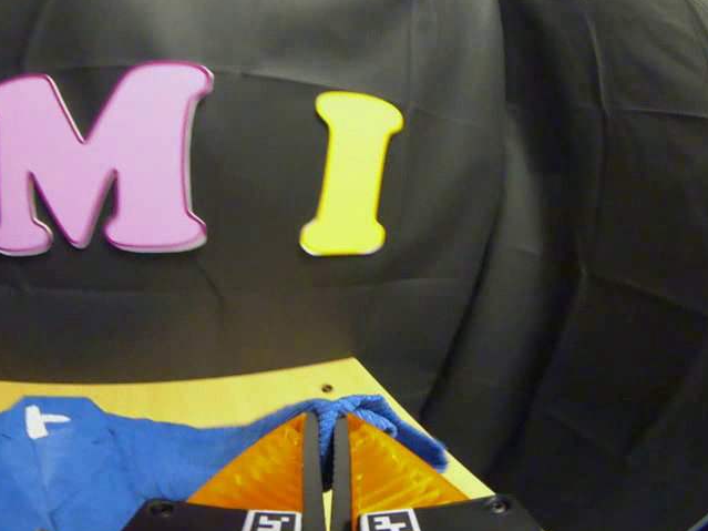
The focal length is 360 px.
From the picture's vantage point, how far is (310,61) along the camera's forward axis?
46.1 centimetres

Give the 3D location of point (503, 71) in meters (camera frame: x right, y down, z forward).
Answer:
(0.368, -0.509, 0.670)

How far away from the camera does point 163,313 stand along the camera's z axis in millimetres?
529

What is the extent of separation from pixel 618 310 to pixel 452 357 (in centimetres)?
44.8

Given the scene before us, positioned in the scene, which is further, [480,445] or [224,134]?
[480,445]

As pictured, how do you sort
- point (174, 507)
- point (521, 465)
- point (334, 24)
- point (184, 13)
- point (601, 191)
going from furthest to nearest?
point (521, 465), point (601, 191), point (334, 24), point (184, 13), point (174, 507)

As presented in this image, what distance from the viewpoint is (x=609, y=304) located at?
0.572 meters

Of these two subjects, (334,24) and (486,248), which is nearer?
(334,24)

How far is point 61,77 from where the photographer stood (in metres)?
0.292

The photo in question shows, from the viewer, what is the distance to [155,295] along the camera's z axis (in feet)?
1.664

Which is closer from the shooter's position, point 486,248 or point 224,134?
point 224,134

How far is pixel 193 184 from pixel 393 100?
1.219 feet

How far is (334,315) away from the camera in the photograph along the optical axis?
693 millimetres

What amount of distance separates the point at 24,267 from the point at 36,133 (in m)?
0.240

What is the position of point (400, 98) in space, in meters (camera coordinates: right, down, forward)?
(0.089, -0.332, 0.561)

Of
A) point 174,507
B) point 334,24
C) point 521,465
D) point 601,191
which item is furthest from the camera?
point 521,465

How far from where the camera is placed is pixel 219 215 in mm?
495

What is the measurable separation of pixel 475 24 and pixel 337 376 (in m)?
0.924

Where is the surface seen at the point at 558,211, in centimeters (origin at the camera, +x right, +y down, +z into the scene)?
(43.5, -12.6, 65.5)

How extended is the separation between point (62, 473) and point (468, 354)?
0.887 metres

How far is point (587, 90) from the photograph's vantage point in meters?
0.547

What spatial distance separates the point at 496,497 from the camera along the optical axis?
0.218 ft

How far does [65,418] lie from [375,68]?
87.2 centimetres
